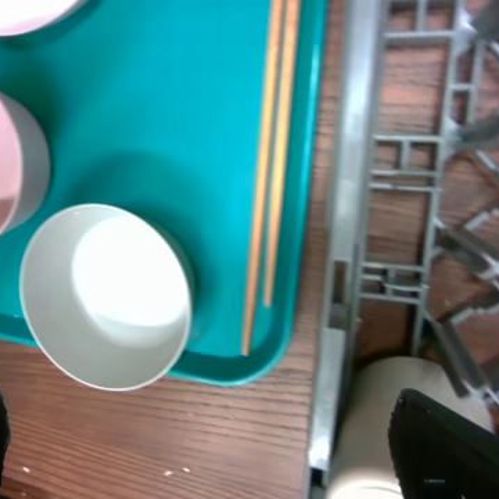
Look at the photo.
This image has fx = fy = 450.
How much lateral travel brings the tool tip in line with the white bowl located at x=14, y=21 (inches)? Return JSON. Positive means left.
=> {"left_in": 5.1}
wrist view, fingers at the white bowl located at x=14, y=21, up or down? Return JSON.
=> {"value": "up"}
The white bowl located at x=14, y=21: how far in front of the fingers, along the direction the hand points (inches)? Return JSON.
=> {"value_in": 11.0}
